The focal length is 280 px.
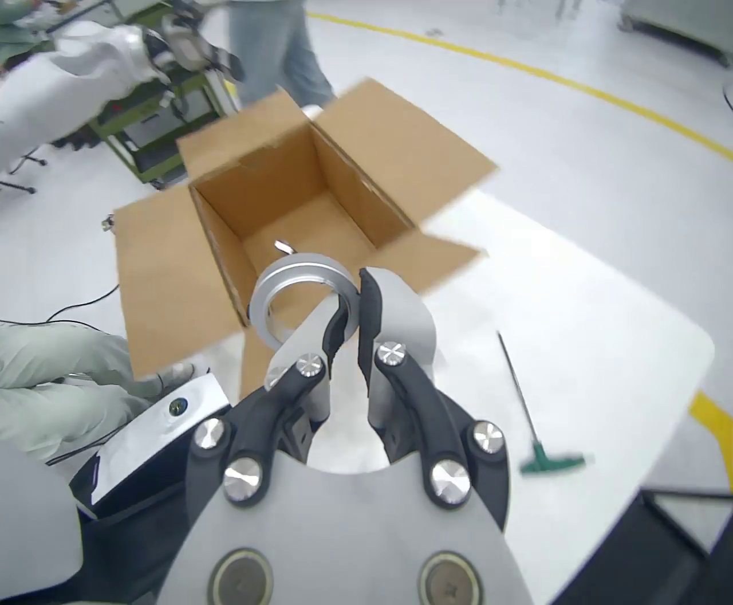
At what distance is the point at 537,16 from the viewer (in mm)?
2193

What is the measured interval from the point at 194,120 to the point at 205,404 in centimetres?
190.3

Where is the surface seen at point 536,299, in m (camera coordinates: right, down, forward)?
(0.289, 0.010, 0.421)

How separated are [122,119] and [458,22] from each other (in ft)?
9.41

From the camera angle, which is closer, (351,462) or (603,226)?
(351,462)

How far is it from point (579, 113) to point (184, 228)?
222.5 cm

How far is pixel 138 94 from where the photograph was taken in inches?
55.66

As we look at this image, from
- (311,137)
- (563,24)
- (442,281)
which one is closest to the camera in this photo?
(442,281)

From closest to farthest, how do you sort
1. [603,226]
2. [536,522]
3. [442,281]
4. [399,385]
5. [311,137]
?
1. [399,385]
2. [442,281]
3. [536,522]
4. [311,137]
5. [603,226]

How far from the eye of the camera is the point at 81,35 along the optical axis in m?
0.36

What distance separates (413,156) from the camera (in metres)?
0.36

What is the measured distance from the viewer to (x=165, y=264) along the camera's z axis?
0.35 meters

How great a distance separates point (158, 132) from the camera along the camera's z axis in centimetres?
169.7

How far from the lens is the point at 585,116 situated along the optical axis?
4.945 ft

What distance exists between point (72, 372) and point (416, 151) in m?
0.99

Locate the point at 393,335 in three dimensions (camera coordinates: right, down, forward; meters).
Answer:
(0.013, 0.015, 0.095)

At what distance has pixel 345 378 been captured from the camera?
1.390 ft

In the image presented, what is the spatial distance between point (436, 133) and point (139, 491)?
984 millimetres

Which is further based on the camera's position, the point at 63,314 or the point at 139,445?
the point at 63,314

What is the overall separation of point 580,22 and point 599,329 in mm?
3423

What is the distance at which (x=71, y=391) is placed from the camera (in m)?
0.65

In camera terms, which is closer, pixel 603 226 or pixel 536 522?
pixel 536 522

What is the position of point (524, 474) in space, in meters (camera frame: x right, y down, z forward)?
(0.215, 0.228, 0.326)
